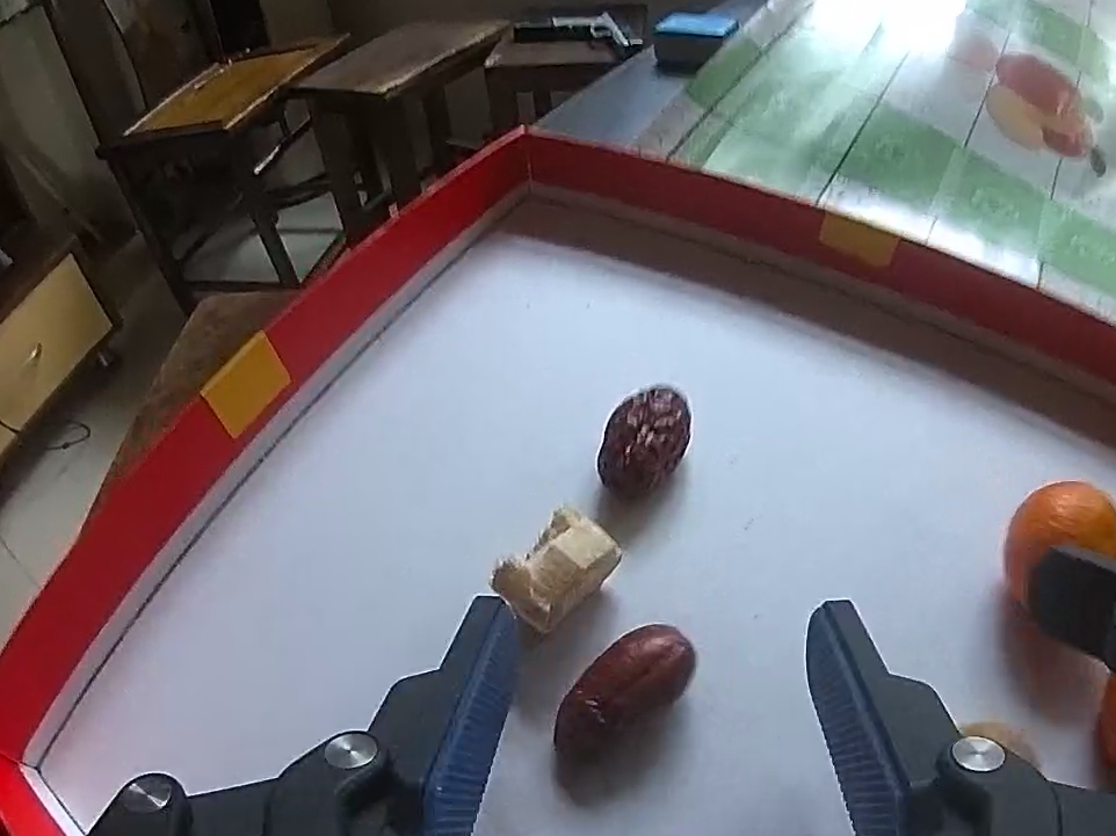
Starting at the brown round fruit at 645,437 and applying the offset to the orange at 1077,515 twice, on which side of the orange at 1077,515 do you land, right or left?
Right
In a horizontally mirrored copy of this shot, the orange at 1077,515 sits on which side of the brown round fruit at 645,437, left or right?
Left
